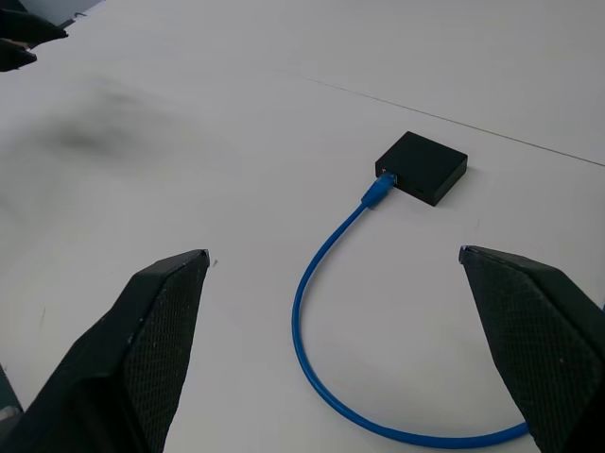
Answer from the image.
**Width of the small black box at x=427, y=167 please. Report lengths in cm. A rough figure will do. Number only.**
5

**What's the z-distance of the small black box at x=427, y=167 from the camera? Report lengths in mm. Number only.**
267

